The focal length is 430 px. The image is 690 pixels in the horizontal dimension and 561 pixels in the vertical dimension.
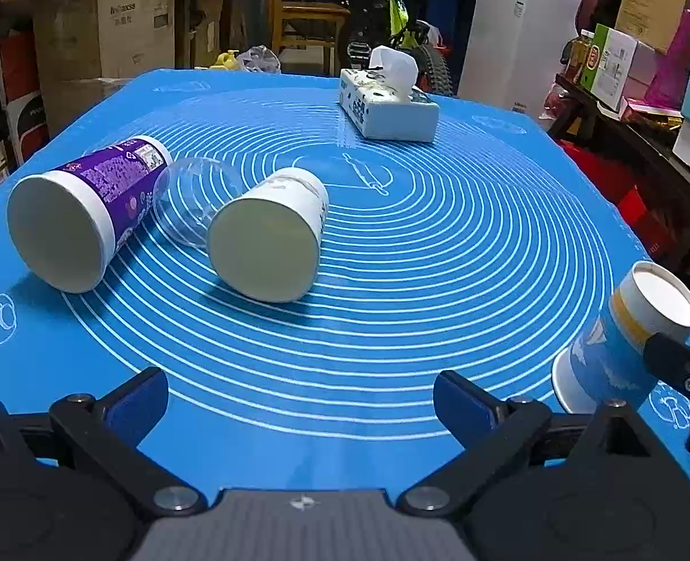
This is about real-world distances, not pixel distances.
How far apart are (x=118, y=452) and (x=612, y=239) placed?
466mm

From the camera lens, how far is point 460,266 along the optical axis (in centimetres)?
31.5

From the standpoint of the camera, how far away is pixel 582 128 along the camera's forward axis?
1.212 metres

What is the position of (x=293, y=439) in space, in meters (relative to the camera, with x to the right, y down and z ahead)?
(-0.023, 0.076, 0.193)

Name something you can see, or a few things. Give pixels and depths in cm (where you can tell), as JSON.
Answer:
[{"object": "clear plastic cup", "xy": [194, 201]}, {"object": "table", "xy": [504, 252], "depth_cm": 33.8}, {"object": "tissue box", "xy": [386, 109], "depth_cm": 44.8}, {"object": "white cup", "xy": [271, 238], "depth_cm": 23.2}, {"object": "purple cup", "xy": [85, 218], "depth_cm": 20.1}]

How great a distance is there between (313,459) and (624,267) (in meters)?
0.346

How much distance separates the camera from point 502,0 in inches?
53.12

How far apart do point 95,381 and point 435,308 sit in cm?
21.0

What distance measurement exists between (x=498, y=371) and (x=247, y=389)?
0.478ft

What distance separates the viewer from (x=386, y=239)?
12.83 inches

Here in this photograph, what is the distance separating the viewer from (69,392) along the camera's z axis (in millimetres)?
184

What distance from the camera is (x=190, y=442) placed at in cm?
18.2

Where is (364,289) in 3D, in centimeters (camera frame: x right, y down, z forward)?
(1.3, 0.6, 28.0)

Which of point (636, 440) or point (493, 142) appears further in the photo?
point (493, 142)

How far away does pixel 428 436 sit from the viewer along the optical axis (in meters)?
0.205

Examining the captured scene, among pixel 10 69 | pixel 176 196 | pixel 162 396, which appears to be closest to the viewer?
pixel 162 396

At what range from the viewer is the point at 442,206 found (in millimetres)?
378

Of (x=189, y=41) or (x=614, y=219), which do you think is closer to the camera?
(x=614, y=219)
